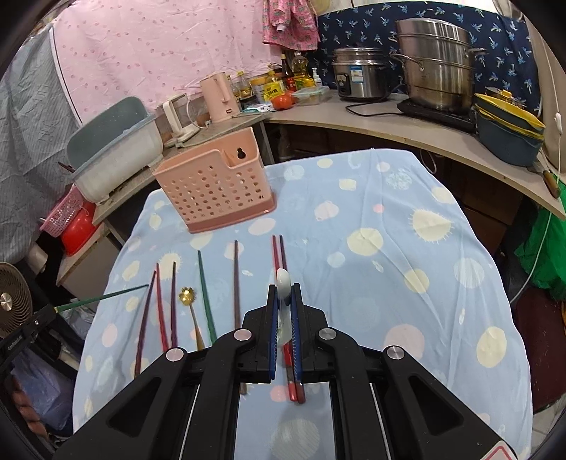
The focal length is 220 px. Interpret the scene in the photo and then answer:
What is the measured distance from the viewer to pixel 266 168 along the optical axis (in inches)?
19.40

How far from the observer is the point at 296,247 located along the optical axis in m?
0.318

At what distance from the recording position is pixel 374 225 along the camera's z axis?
0.991ft

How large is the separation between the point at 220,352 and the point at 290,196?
0.365 meters

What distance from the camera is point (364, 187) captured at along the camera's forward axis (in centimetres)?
37.0

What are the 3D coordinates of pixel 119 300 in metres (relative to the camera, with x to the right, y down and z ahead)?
(-0.318, 0.121, 0.324)

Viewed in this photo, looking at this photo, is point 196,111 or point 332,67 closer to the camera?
point 196,111

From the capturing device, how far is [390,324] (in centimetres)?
20.3

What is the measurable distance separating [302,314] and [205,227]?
0.356m

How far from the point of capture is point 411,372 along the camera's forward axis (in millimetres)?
53

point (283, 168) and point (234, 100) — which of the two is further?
point (234, 100)

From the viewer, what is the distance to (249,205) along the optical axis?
382 millimetres

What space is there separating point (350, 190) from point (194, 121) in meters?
0.840

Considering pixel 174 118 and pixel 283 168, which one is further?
pixel 174 118

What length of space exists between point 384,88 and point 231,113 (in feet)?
2.324

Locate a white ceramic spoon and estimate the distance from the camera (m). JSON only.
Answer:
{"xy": [283, 280], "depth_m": 0.119}

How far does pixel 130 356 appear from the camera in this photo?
0.779 feet

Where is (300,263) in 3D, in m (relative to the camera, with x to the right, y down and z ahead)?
(0.021, 0.034, 0.295)
